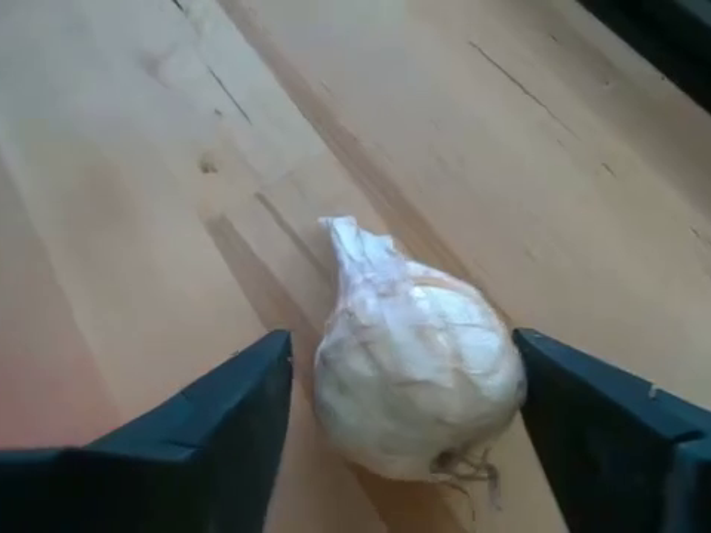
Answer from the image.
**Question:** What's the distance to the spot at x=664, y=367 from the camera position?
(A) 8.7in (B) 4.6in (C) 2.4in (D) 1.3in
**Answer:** B

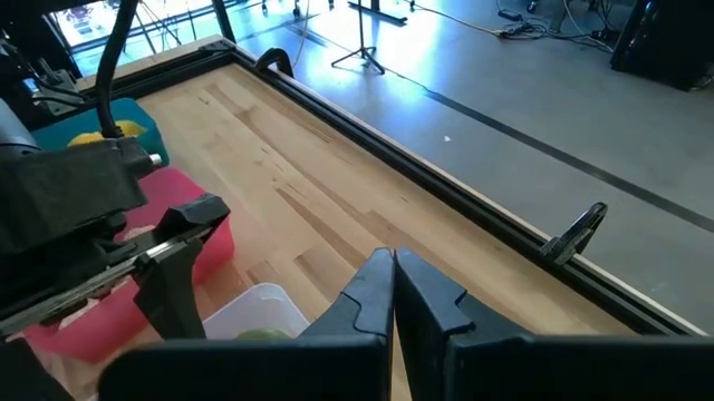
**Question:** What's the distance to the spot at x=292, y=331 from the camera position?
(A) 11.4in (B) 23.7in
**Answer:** A

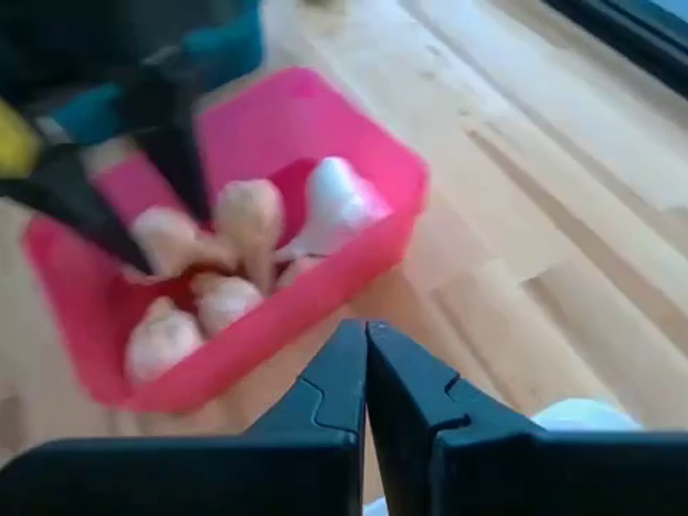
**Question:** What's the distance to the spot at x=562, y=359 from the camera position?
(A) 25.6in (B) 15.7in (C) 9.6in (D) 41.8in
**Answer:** C

